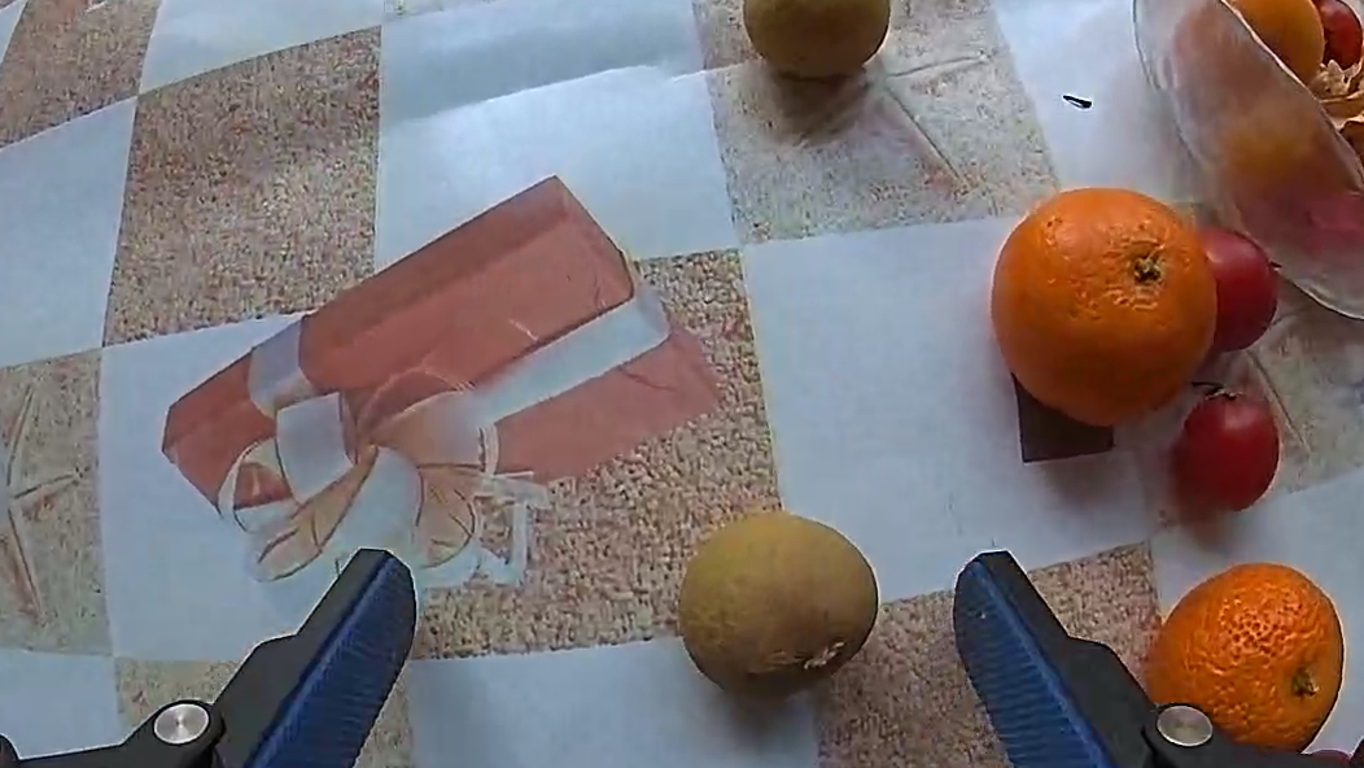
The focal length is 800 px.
### how wide is the round yellow-brown fruit at 778,594, more than 2in? Answer yes or no.
no

### What distance separates the round yellow-brown fruit at 778,594 from the camera in inches? Number only.
3.9

